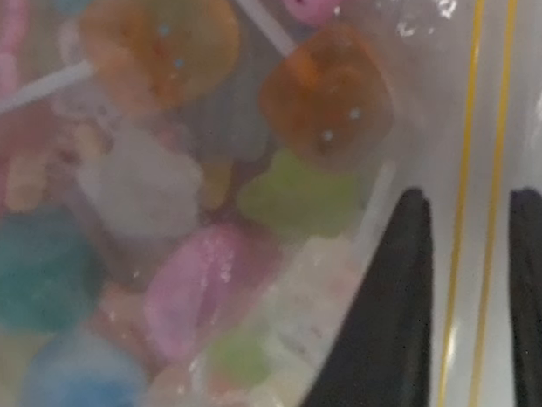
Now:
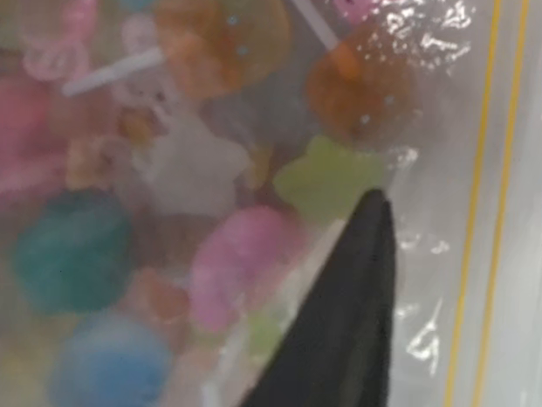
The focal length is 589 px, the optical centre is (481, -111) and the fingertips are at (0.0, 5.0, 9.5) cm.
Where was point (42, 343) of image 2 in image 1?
[14, 359]
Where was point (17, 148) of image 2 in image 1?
out of view
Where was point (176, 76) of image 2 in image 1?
[110, 91]
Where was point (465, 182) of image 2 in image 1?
[450, 197]
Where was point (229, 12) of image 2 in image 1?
[159, 21]
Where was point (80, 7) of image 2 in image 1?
[7, 15]
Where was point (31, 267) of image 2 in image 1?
out of view
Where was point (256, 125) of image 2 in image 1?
[207, 141]
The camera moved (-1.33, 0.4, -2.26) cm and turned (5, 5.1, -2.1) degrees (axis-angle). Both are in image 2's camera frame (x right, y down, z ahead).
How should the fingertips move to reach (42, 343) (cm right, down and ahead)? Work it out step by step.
In image 1: (14, 359)
Lens distortion: small
Corrected for the turn = (14, 359) rotated by (-5, -5.1, 2.1) degrees = (-145, 475)
Shift in x = -145 - 42 = -187 px
Pixels from centre = -145 - 481 = -626 px
Depth = (focal length * move right - pixels from centre * move ahead) / shift = (589 * (-1.33) - (-626) * (-2.26)) / (-187) = (-783.37 - 1414.76) / (-187) = -2198.13 / (-187) = 11.8 cm
Right of the camera ≈ -8.8 cm
Down from the camera ≈ 8.6 cm
From the fingertips = (right, down, depth) - fingertips = (-8.8, 8.6, 11.8) - (0.0, 5.0, 9.5) = (-8.8, 3.6, 2.3) cm
Between the fingers? no
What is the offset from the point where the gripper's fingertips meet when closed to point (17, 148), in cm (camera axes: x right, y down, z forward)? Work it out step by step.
In image 1: out of view, so can't triangulate
Depth ≈ 11.4 cm
Right of the camera ≈ -9.0 cm
Down from the camera ≈ 4.7 cm
From the fingertips = (right, down, depth) - fingertips = (-9.0, 4.7, 11.4) - (0.0, 5.0, 9.5) = (-9.0, -0.3, 1.9) cm
Between the fingers? no
